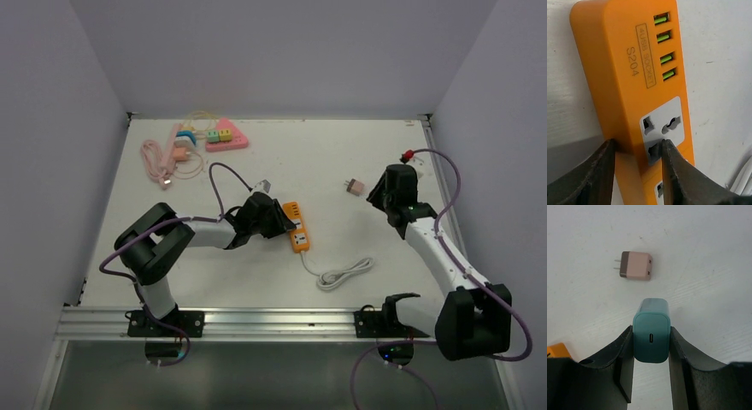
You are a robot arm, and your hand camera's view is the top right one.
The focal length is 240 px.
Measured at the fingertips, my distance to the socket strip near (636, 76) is 1.8 in.
